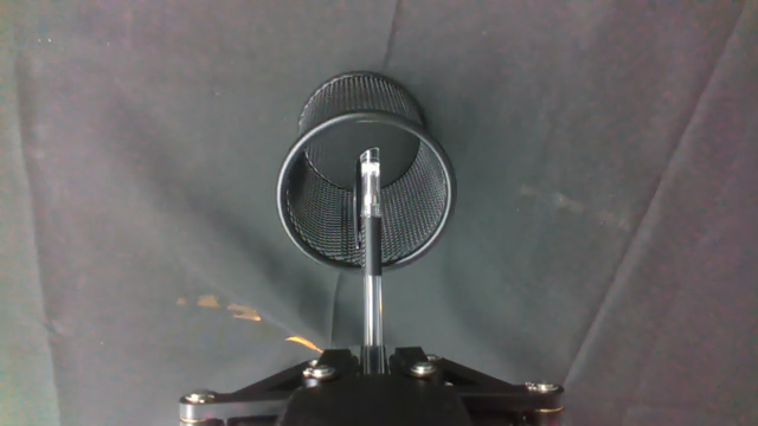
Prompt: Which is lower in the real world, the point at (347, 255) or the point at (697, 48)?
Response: the point at (697, 48)

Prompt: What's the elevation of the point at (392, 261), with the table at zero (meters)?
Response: 0.091 m

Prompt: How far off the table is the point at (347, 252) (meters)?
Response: 0.079 m

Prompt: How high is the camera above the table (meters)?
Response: 0.335 m

